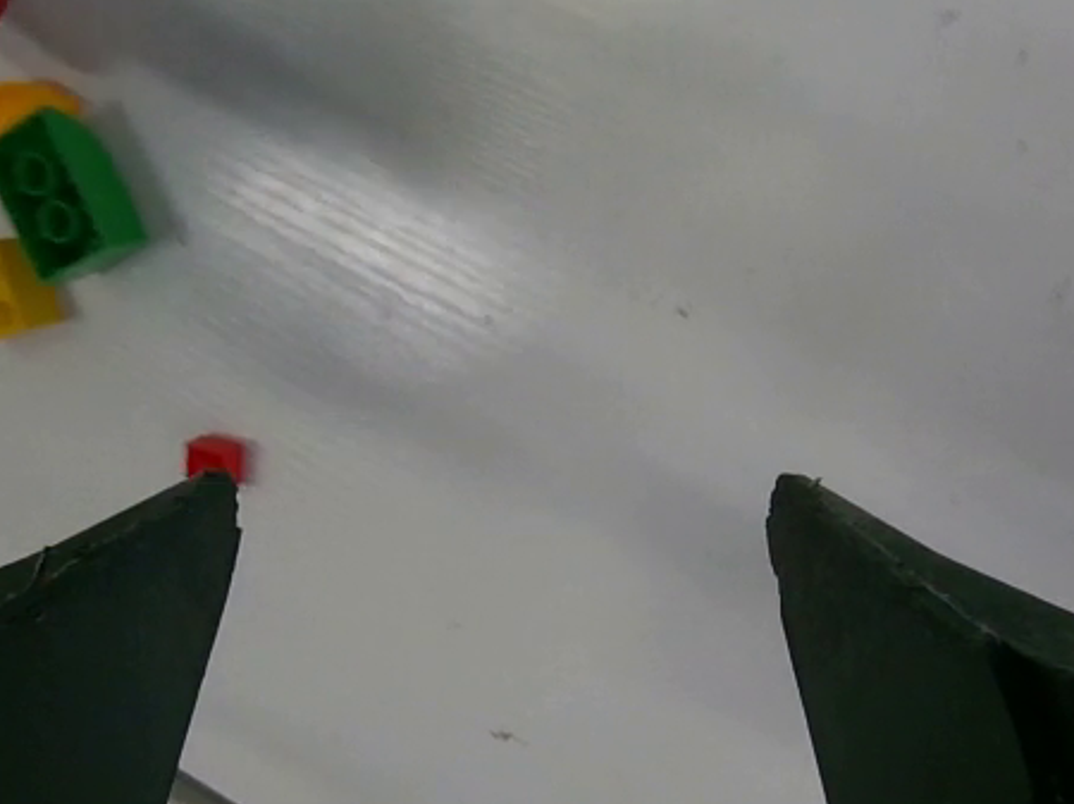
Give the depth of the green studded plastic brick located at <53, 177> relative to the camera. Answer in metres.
approx. 0.290 m
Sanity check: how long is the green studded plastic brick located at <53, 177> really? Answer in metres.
approx. 0.051 m
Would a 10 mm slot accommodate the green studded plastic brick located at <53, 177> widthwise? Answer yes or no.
no
